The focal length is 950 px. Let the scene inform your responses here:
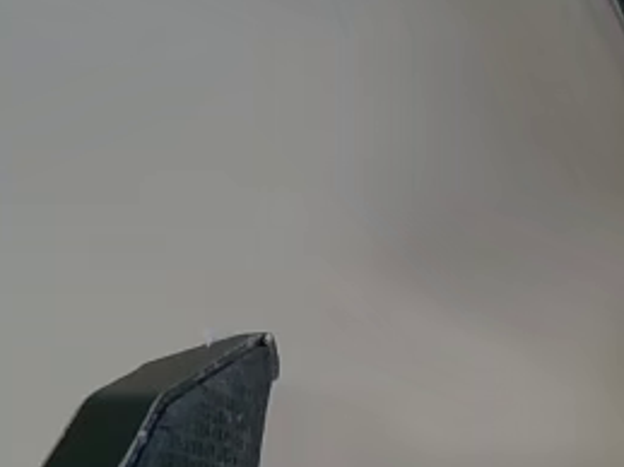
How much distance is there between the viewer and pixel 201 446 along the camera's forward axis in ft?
0.268

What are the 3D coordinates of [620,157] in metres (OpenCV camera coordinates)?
(0.041, -0.010, 0.122)

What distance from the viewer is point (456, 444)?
124 mm

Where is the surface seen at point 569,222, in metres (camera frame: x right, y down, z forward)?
(0.034, -0.002, 0.123)

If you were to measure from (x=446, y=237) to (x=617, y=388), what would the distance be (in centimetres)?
3.1

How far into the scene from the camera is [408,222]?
0.404ft

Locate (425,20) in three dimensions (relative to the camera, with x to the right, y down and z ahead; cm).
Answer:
(1.4, -2.6, 12.0)

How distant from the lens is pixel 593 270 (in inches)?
4.86

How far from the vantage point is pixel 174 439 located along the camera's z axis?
0.076 meters

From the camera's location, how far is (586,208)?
0.403 feet

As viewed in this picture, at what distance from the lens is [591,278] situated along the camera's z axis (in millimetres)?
124

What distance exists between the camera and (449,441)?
0.405 feet

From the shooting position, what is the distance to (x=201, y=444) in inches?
3.22
